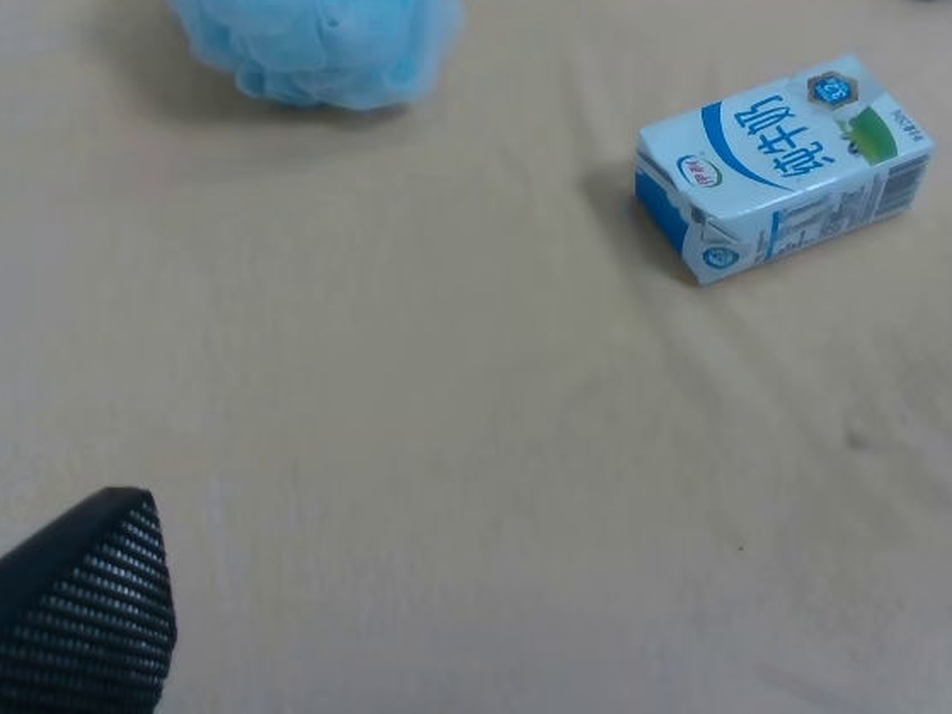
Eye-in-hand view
* **the carton at pixel (780, 169) sideways correction:** right by 10.1 centimetres
* **the carton at pixel (780, 169) depth (from camera):** 43.0 centimetres
